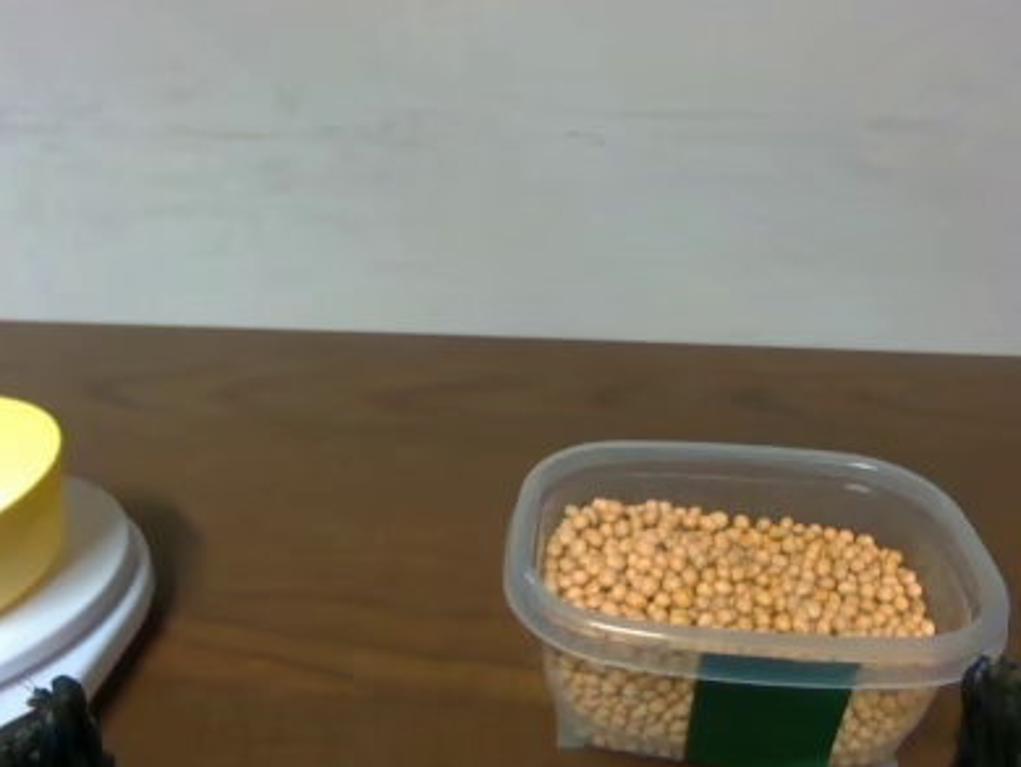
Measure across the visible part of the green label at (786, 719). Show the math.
Real size ≈ 4.5 cm
Endpoints: (695, 701), (837, 729)
Apparent size = √((837 − 695)² + (729 − 701)²) = 145 px
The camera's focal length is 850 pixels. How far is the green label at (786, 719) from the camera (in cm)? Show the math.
Depth = focal length × real size ÷ apparent size = 850 × 4.5 ÷ 145 = 26.4 cm
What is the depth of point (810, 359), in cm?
57.8
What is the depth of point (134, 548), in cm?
36.7
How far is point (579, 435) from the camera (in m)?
0.50
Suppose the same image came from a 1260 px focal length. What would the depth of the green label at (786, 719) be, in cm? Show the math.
Depth = focal length × real size ÷ apparent size = 1260 × 4.5 ÷ 145 = 39.1 cm
